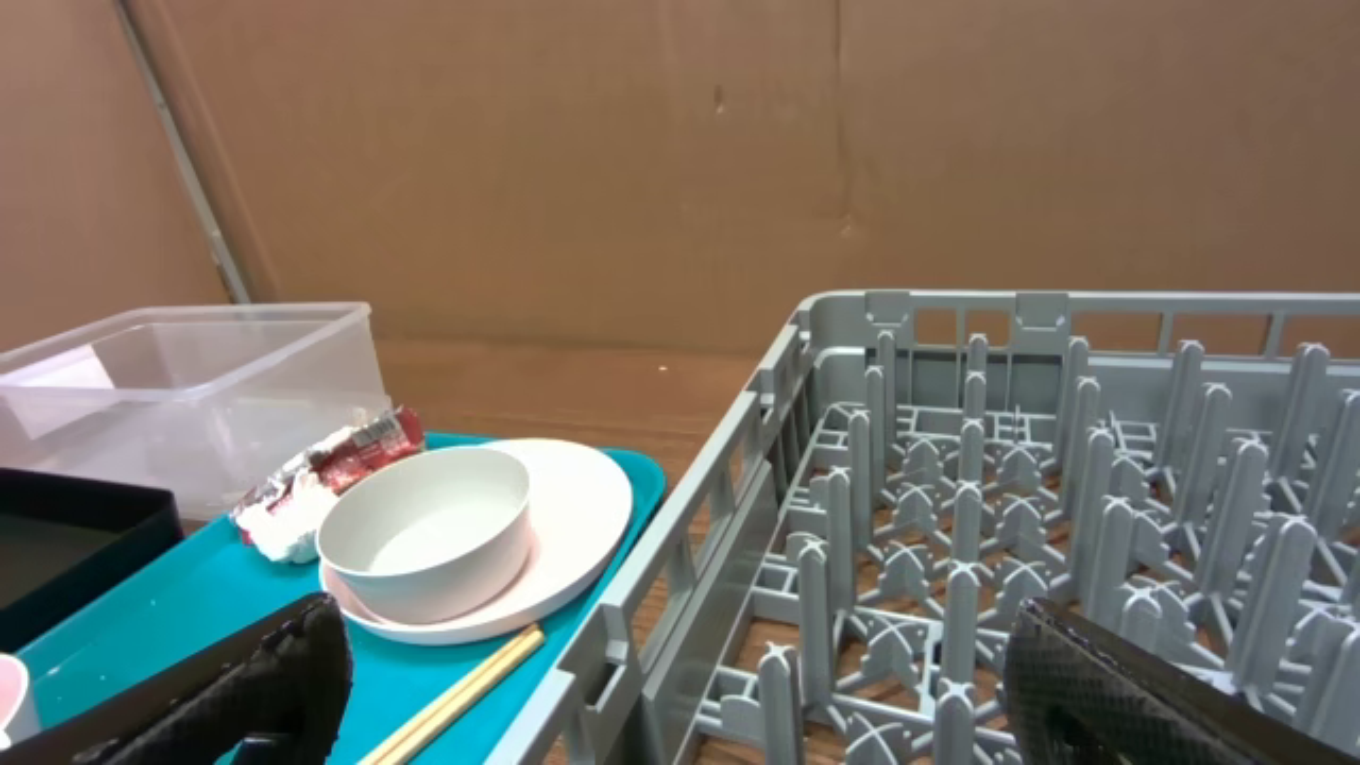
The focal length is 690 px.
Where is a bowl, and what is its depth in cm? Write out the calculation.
Position in the image: (421, 534)
Edges: (345, 580), (527, 489)
Span in pixels = sqrt((527 - 345)**2 + (580 - 489)**2) = 203 px
Physical span ~ 11.6 cm
Distance from the camera = focal length * physical span / span in pixels = 690 * 11.6 / 203 = 39.4 cm
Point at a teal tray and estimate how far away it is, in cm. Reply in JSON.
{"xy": [209, 587], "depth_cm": 42.8}
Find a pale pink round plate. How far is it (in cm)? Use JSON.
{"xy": [579, 481], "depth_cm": 45.5}
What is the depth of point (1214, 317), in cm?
41.6
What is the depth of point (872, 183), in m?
0.556
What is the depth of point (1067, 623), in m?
0.082
